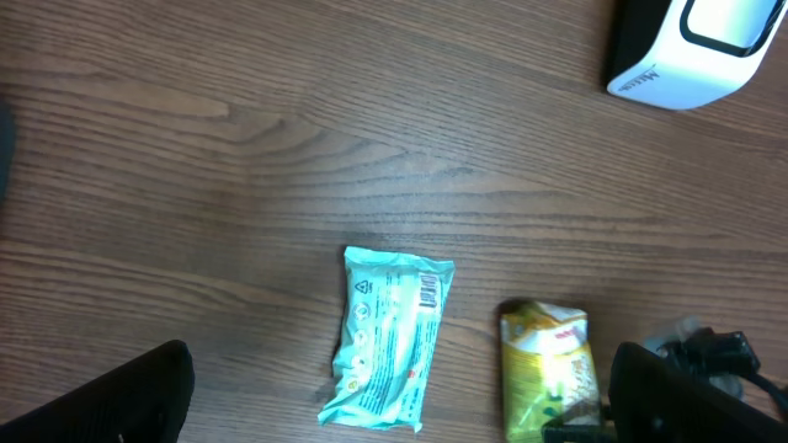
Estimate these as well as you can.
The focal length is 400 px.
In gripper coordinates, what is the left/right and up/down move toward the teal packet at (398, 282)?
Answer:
The gripper should go 0.2cm right and 9.2cm down.
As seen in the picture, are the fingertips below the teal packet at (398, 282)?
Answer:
Yes.
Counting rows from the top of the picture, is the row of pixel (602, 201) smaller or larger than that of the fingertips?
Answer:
The row number is smaller for pixel (602, 201).
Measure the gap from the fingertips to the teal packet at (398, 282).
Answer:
19.2cm in a straight line.
